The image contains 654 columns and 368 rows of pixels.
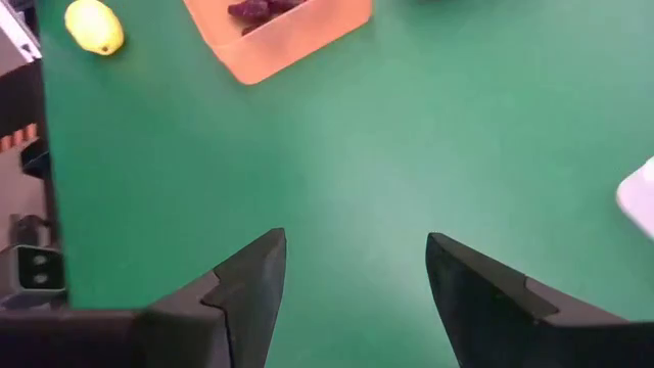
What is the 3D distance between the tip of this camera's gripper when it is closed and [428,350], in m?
0.186

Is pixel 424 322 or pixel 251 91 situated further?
pixel 251 91

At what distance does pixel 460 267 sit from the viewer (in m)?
0.084

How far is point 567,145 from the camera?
28.7 cm

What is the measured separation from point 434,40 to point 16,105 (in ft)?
6.961

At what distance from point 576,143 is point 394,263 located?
19.1 centimetres

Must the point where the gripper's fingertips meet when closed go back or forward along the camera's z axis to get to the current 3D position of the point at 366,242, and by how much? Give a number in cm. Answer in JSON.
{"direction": "forward", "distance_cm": 17.5}

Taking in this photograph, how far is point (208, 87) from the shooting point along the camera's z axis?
371mm

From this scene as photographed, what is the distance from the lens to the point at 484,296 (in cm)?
7.3

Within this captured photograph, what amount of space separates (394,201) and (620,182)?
184 millimetres

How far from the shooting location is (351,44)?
0.363 metres

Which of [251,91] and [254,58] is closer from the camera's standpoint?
[254,58]

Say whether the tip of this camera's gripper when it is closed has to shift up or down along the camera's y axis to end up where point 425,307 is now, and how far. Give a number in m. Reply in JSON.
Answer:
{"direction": "down", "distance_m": 0.076}

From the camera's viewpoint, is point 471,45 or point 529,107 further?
point 471,45

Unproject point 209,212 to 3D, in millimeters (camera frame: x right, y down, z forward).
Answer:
(-113, 25, 316)

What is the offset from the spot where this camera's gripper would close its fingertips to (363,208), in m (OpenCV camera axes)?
(0.020, 0.001, 0.186)

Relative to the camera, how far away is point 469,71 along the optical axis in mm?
328

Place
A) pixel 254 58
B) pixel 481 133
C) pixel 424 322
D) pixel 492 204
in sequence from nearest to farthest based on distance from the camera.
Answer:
pixel 424 322 < pixel 492 204 < pixel 481 133 < pixel 254 58

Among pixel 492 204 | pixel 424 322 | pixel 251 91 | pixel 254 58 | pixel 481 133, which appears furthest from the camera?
pixel 251 91

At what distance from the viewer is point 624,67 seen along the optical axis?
30.5 centimetres

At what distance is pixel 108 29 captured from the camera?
38.6 cm

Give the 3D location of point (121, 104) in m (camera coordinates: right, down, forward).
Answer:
(-0.241, -0.094, 0.382)

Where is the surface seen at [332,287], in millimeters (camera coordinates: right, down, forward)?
(3, 84, 275)

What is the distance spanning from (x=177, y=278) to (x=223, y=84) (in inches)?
8.30

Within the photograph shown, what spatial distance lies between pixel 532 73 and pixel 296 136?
237mm

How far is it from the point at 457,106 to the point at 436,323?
196 mm

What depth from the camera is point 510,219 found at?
0.895ft
